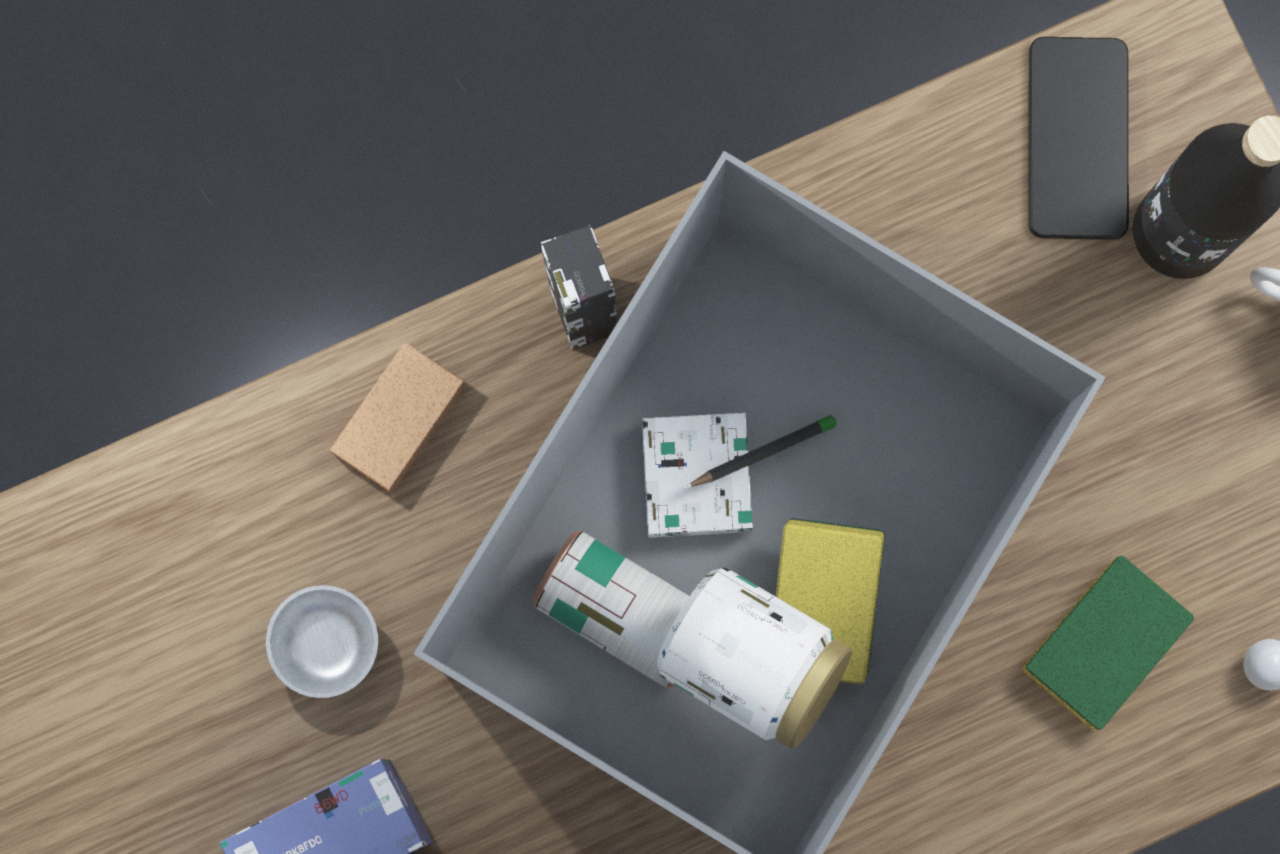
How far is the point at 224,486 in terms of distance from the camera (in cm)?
207.2

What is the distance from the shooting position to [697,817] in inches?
80.16

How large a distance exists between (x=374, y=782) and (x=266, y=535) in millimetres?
220

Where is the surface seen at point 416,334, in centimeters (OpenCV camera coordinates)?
(-16.9, -7.0, 208.6)

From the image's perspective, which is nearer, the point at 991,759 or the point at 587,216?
the point at 991,759

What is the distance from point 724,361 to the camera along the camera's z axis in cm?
207.9

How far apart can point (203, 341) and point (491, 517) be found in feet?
2.89

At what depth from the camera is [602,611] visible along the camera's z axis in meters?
1.99

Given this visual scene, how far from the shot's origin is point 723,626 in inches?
74.70

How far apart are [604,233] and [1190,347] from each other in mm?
451

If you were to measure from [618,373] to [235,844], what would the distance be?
43.7 cm

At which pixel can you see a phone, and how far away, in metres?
(1078, 138), 2.094 metres

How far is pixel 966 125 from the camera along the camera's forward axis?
2104mm

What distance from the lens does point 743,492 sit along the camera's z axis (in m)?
2.04

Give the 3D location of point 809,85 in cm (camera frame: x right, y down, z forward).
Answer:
(17.8, -35.8, 289.5)

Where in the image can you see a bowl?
(322, 641)

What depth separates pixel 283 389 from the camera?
208.1 centimetres

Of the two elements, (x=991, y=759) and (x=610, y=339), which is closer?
(x=610, y=339)

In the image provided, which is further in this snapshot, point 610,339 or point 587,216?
point 587,216
